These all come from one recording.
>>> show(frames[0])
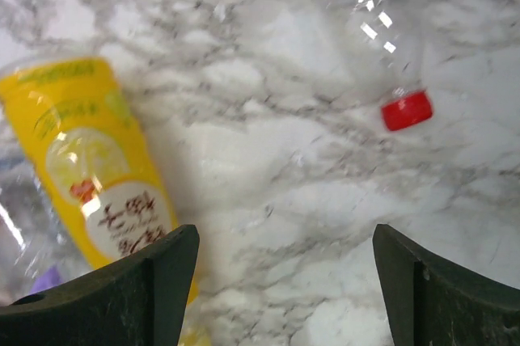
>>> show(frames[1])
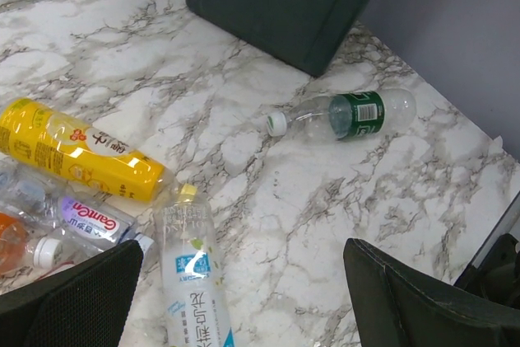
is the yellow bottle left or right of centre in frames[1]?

Left

